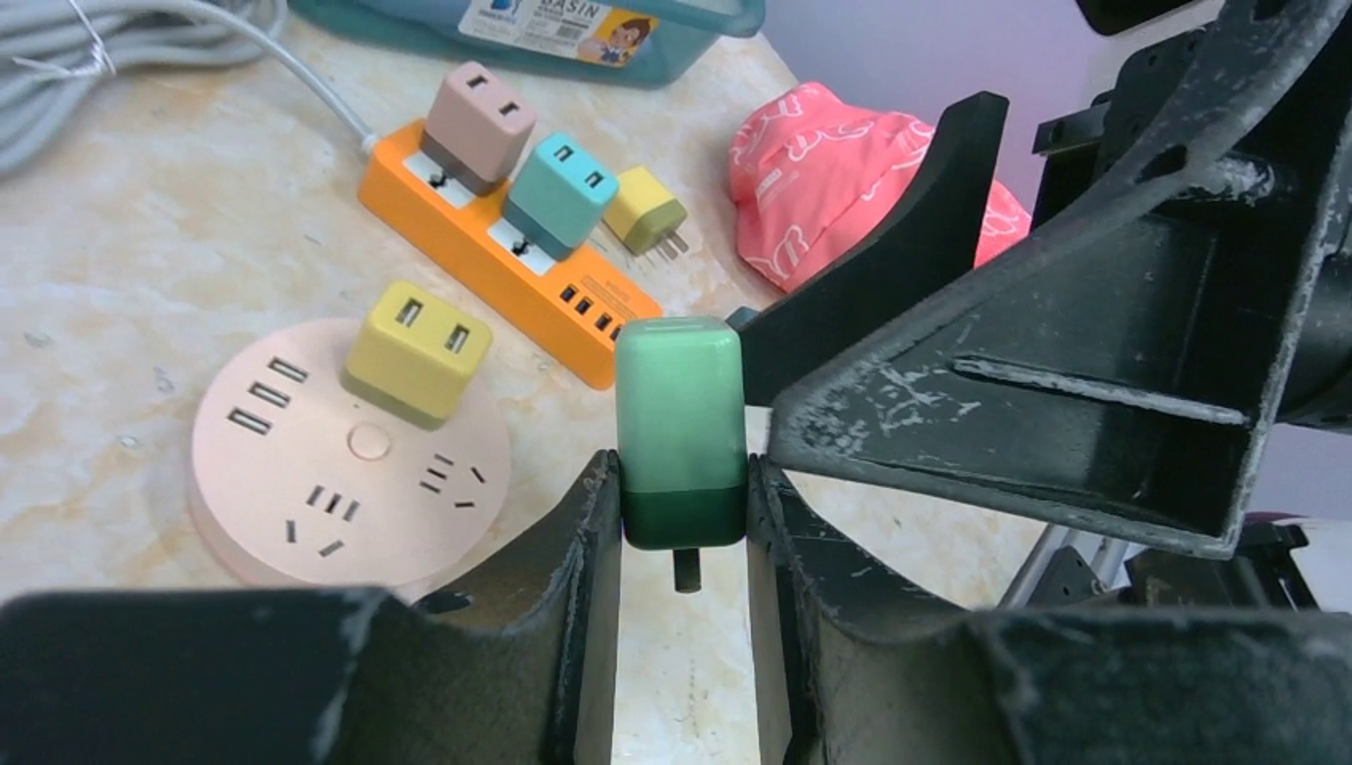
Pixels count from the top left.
<question>If you cut the picture in two and binned the half without the yellow plug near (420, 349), which half, right or left, did you bin?</question>
<answer>Right</answer>
<question>Would it be accurate to say the orange power strip is farther from the camera than the yellow plug?</question>
<answer>Yes</answer>
<question>For the yellow plug to come early in a sideways sweep across the picture, which side should the sweep start on, left or right?</question>
<answer>Left</answer>
